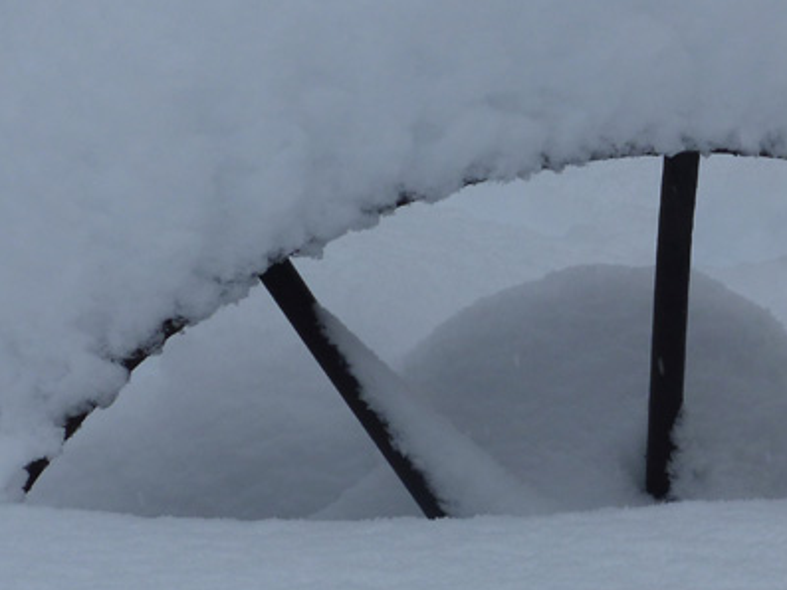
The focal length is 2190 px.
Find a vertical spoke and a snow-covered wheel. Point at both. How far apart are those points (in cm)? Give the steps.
Vertical spoke: at (671, 315), depth ≈ 178.3 cm
Snow-covered wheel: at (671, 369), depth ≈ 180.7 cm
Difference across the image ≈ 4.3 cm
Depth difference = 180.7 - 178.3 = 2.4 cm
Straight-line distance = √(difference across the image² + depth difference²) = √(4.3² + 2.4²) = 4.9 cm
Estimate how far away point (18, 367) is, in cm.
161.0
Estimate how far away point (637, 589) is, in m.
1.509
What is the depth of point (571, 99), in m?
1.570
